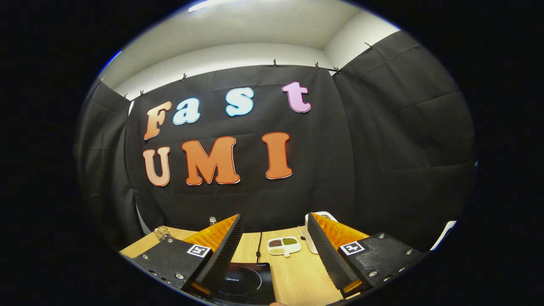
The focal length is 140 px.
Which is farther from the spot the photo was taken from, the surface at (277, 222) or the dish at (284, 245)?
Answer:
The surface at (277, 222) is more distant.
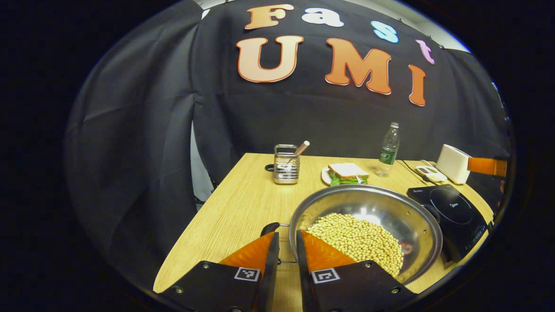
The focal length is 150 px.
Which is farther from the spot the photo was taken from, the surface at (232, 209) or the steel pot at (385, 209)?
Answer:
The surface at (232, 209) is more distant.
